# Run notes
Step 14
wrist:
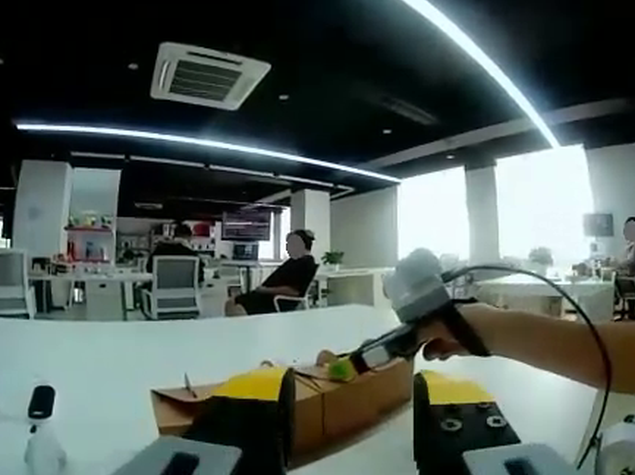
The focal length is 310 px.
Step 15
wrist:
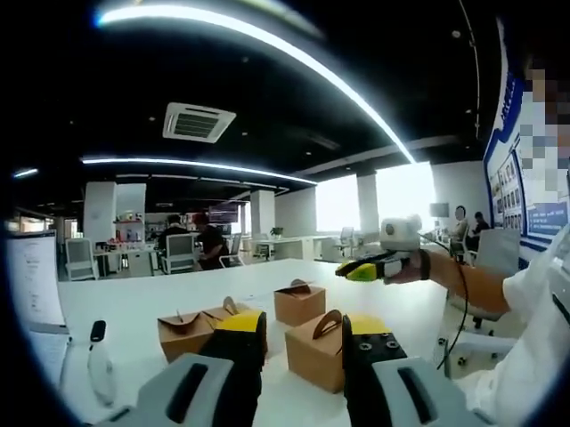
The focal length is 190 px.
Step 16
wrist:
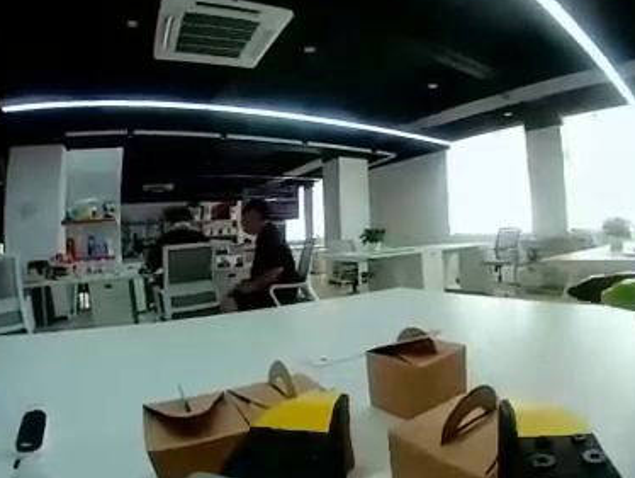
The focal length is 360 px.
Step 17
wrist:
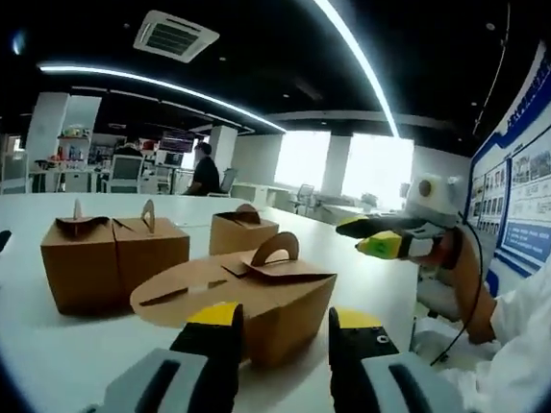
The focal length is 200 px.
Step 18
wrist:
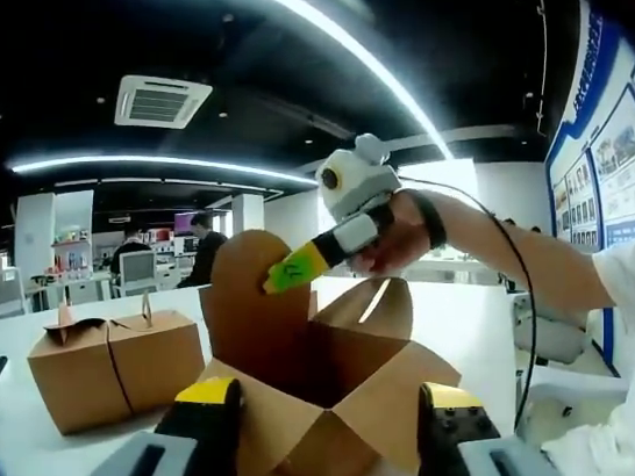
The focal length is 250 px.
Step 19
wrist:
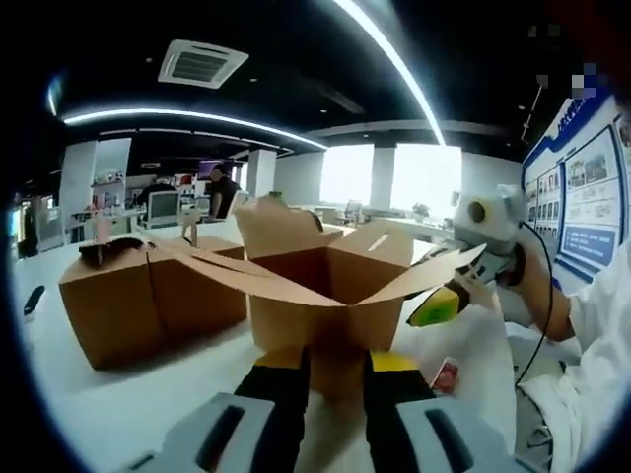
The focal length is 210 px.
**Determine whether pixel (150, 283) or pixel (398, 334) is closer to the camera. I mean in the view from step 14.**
pixel (398, 334)

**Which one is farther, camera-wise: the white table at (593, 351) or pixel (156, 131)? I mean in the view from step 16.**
pixel (156, 131)

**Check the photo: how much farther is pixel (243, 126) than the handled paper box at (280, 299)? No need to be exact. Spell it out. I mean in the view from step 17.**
five thousand three hundred twenty-three millimetres

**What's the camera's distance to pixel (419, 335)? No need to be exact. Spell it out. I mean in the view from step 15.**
two hundred ninety-seven millimetres

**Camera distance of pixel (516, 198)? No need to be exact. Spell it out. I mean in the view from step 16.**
four thousand three hundred ninety-one millimetres

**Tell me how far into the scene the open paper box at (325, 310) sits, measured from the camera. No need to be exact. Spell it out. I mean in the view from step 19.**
one hundred five millimetres

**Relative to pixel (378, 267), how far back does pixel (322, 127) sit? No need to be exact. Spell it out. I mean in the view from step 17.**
four thousand three hundred seventy-four millimetres

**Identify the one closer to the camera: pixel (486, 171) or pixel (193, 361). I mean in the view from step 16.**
pixel (193, 361)

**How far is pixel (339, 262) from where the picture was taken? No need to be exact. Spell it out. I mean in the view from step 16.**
four thousand six hundred ninety-six millimetres

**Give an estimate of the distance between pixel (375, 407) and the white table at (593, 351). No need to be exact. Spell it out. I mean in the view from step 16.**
four hundred fifteen millimetres

